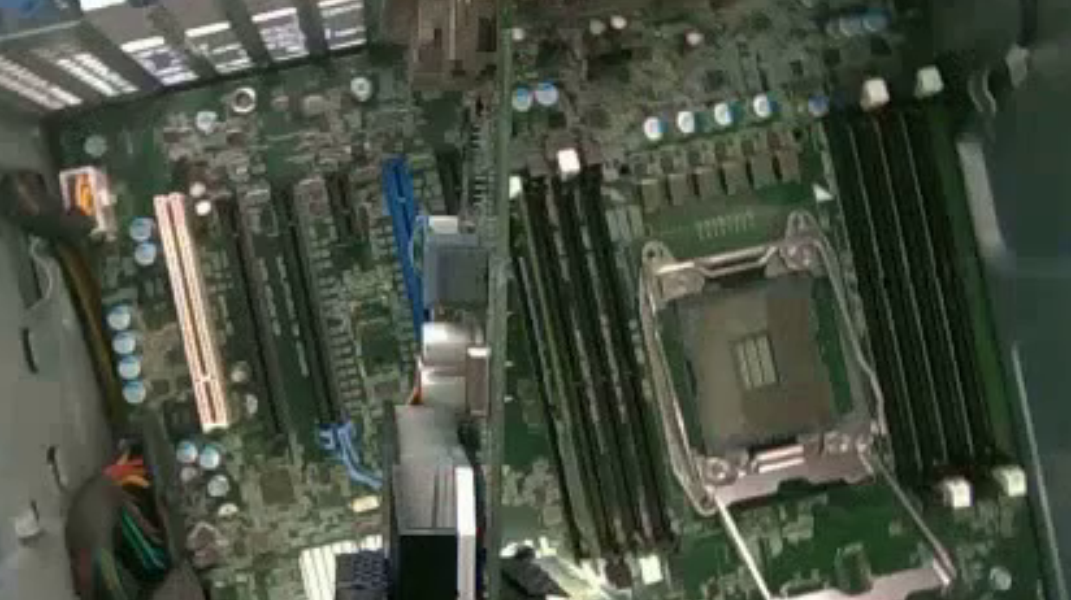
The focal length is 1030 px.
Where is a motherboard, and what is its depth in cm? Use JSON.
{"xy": [760, 437], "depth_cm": 38.1}
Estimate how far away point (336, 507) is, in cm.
38.0
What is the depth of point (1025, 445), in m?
0.384
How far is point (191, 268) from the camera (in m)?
0.380
